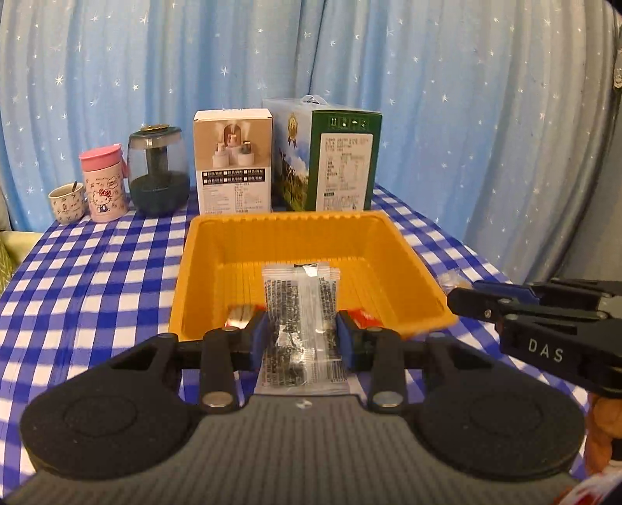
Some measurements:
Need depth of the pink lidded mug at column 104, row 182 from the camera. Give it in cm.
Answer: 44.9 centimeters
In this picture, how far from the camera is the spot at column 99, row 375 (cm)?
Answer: 5.8 centimeters
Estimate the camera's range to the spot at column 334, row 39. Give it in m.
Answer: 0.593 meters
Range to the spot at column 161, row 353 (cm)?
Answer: 7.7 centimeters
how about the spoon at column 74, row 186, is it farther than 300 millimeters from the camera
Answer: yes
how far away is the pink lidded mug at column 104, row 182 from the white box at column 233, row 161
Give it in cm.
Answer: 26.0 centimeters
